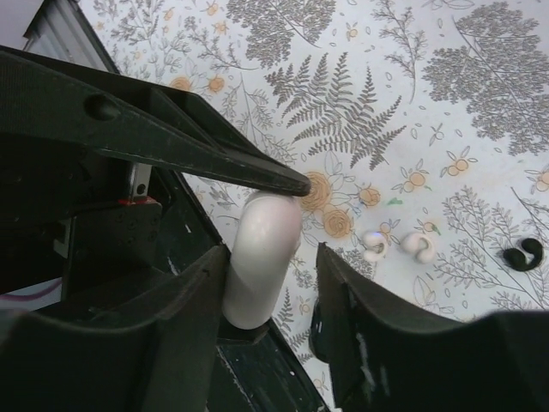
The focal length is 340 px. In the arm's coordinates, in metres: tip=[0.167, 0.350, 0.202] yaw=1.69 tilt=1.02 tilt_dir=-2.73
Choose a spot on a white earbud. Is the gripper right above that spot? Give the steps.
White earbud: at (416, 244)
Going straight down, the gripper lands at: (271, 253)
Offset right in the picture: about 0.051 m
Offset up in the picture: about 0.001 m
Picture right, in the arm's axes = (cos(yaw), sin(yaw)) = (cos(1.69), sin(1.69)) = (-0.119, 0.993)
Picture up, in the arm's axes = (-sin(yaw), cos(yaw)) = (-0.993, -0.119)
Move = offset right * picture right + offset up * picture up = 0.051 * (-0.119, 0.993) + 0.001 * (-0.993, -0.119) = (-0.007, 0.051) m
New position = tip + move = (0.167, 0.350) + (-0.007, 0.051) = (0.160, 0.401) m
Distance to move = sqrt((-0.007)^2 + 0.051^2) = 0.051 m
Lined up (within 0.02 m)? 0.051 >= 0.02, so no
